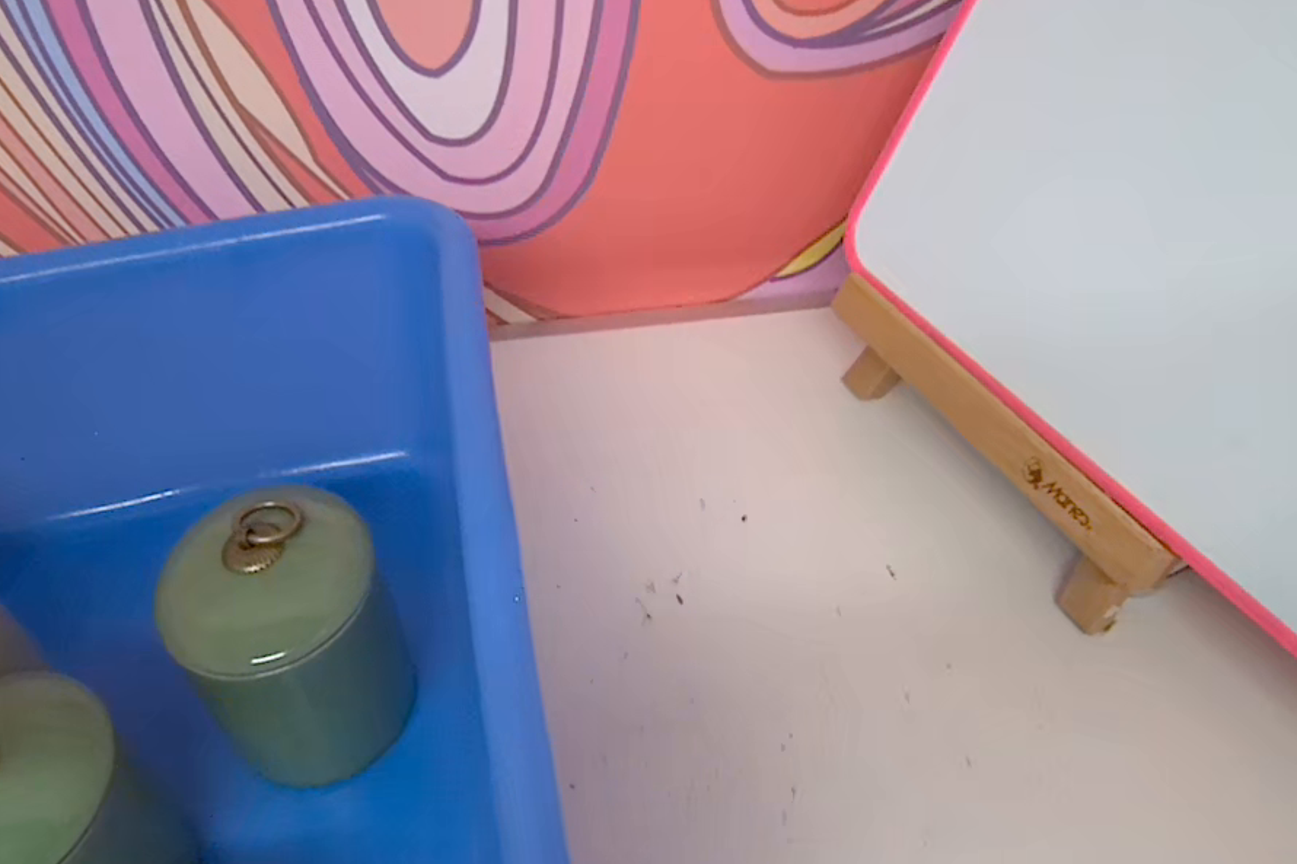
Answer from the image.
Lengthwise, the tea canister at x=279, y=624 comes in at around 11.0cm.
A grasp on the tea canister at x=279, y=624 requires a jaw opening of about 7.2cm.
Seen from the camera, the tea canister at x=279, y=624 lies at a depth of 34.1cm.
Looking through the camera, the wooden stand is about 38.9cm away.
